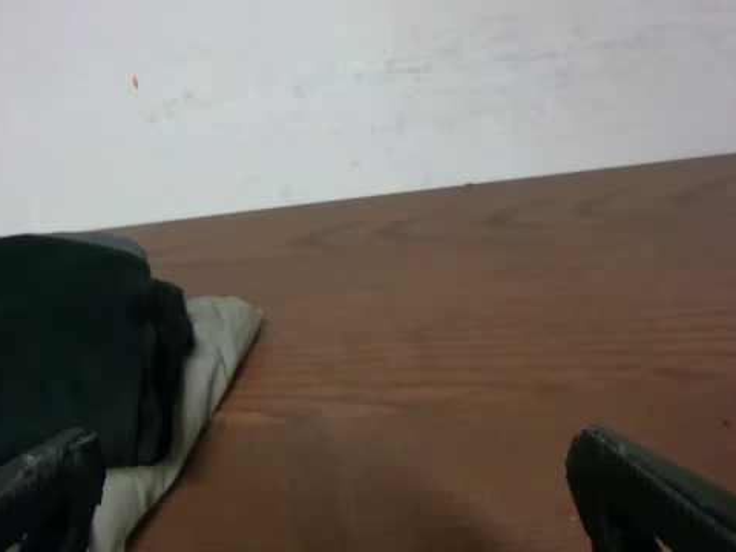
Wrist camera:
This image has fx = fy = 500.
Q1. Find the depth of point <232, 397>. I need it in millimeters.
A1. approximately 341 millimeters

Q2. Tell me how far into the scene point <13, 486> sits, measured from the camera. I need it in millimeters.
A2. approximately 67 millimeters

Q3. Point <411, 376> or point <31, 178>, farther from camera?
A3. point <31, 178>

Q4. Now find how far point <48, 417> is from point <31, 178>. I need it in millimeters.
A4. approximately 461 millimeters

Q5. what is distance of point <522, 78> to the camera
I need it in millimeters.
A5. approximately 550 millimeters

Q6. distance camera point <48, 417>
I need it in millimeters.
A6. approximately 219 millimeters

